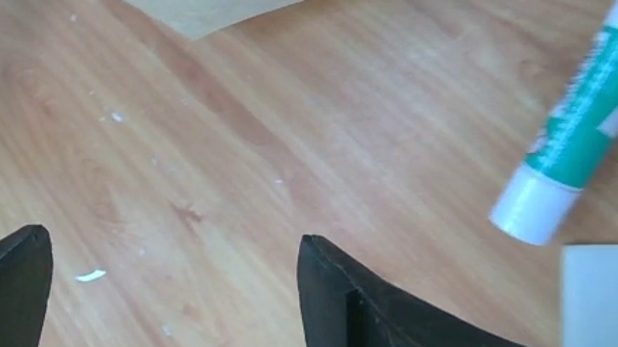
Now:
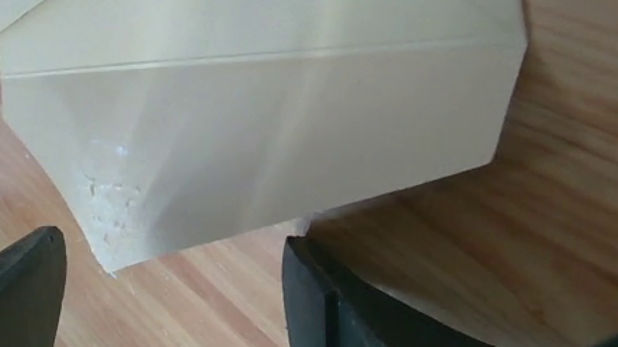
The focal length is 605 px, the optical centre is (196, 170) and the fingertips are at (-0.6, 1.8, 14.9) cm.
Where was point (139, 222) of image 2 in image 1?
[237, 2]
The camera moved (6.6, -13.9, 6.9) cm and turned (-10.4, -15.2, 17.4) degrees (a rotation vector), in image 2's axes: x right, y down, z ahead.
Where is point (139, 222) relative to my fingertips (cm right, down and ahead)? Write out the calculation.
Match in image 1: (237, 2)
Lens distortion: small
Without the rotation = (237, 2) rotated by (10.4, 15.2, -17.4) degrees = (334, -165)
Disparity in y = -165 - 222 = -387 px
Pixels from centre = -165 - 170 = -335 px
Depth = (focal length * move down - pixels from centre * move ahead) / disparity = (605 * (-13.9) - (-335) * 6.9) / (-387) = (-8409.5 - (-2311.5)) / (-387) = -6098 / (-387) = 15.8 cm
Right of the camera = (x - centre x) * depth / focal length = (139 - 196) * 15.8 / 605 = -1.5 cm
Down from the camera = (y - centre y) * depth / focal length = (222 - 170) * 15.8 / 605 = 1.4 cm
Offset = (right, down, depth) - fingertips = (-1.5, 1.4, 15.8) - (-0.6, 1.8, 14.9) = (-0.9, -0.4, 0.9) cm
Between the fingers? maybe
